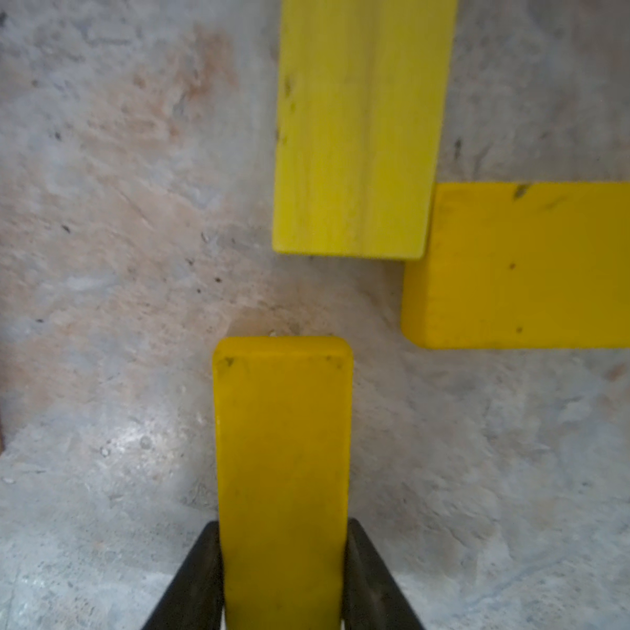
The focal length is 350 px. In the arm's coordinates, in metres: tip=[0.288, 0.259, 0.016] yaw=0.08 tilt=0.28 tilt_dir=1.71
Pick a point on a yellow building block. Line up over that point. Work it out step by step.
Yellow building block: pixel (365, 53)
Where the gripper would land: (280, 536)
Gap right in the picture: about 0.014 m
Gap up in the picture: about 0.100 m
Picture right, in the arm's axes = (cos(yaw), sin(yaw)) = (cos(0.08), sin(0.08)) = (0.997, 0.080)
Picture up, in the arm's axes = (-sin(yaw), cos(yaw)) = (-0.080, 0.997)
Move = gap right * picture right + gap up * picture up = 0.014 * (0.997, 0.080) + 0.100 * (-0.080, 0.997) = (0.006, 0.101) m
Target = tip + move = (0.288, 0.259) + (0.006, 0.101) = (0.294, 0.360) m
Distance to move = sqrt(0.006^2 + 0.101^2) = 0.101 m
Lined up to begin with (within 0.02 m)? 0.101 >= 0.02, so no
